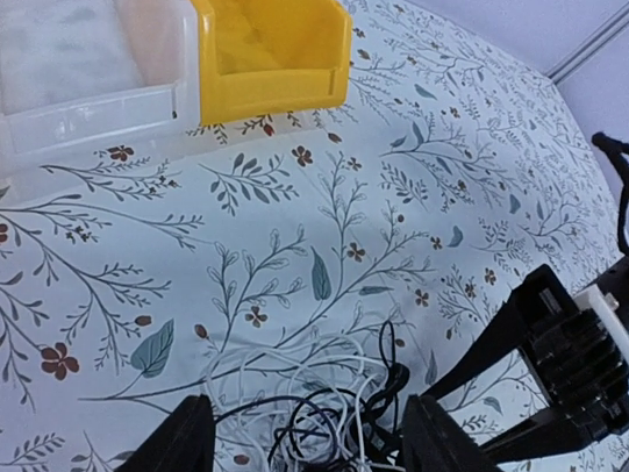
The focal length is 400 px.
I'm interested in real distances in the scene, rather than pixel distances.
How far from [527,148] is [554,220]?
11.3 centimetres

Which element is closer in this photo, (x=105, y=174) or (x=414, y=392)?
(x=105, y=174)

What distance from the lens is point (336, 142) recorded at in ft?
1.006

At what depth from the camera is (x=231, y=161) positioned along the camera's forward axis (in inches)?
9.96

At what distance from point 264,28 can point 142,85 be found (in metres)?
0.129

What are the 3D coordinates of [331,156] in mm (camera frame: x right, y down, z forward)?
(13, -60, 297)

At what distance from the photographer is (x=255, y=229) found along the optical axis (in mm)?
240

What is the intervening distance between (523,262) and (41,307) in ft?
1.334

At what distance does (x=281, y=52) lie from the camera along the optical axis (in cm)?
30.3

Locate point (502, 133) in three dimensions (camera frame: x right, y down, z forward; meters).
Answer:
(0.248, -0.132, 0.468)

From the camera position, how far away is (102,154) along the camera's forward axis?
21.0 centimetres

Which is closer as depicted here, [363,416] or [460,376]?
[460,376]

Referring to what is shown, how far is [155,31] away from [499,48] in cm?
71.9

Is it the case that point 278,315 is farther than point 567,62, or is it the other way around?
point 567,62

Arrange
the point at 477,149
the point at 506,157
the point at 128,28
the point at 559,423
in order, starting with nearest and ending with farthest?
the point at 559,423
the point at 128,28
the point at 477,149
the point at 506,157

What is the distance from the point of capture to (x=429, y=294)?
288 millimetres

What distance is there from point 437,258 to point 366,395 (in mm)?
130

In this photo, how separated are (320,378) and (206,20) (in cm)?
21.0

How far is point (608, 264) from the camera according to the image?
1.631ft

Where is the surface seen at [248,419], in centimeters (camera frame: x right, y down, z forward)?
(-3.4, 9.7, 19.2)

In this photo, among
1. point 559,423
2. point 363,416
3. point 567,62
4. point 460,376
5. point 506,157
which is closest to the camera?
point 559,423

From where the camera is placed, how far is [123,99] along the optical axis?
180 millimetres

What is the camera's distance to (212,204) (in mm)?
234
